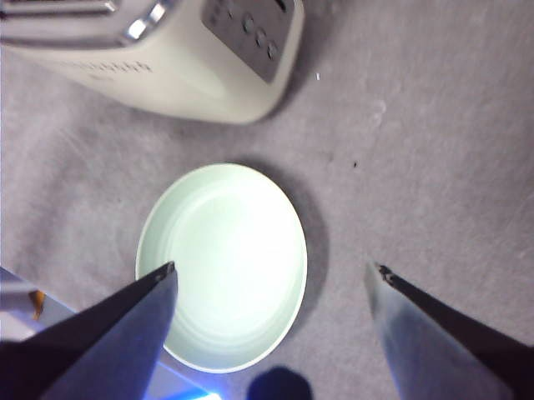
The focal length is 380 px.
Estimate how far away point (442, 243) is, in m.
0.303
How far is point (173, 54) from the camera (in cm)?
26.5
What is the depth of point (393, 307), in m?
0.108
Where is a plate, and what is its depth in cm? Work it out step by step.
Pixel: (222, 267)
Endpoints: (186, 173), (262, 358)
Span in the image = √((262 - 186)² + (358 - 173)²) = 200 px
True span ≈ 19.9 cm
Depth = focal length × true span / span in the image = 380 × 19.9 / 200 = 37.8 cm
